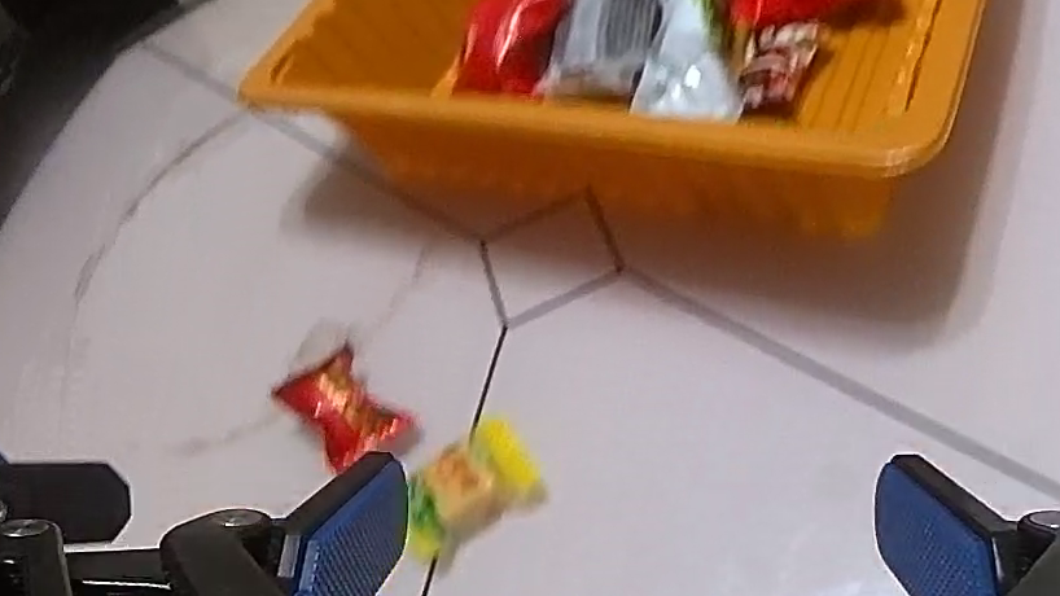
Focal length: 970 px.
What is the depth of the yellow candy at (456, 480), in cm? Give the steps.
Physical span ≈ 2.7 cm
Edges: (440, 453), (485, 528)
Span in the image = √((485 − 440)² + (528 − 453)²) = 87 px
Depth = focal length × physical span ÷ span in the image = 970 × 2.7 ÷ 87 = 30.1 cm
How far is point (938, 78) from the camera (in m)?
0.255
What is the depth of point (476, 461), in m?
0.286
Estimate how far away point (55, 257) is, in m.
0.462
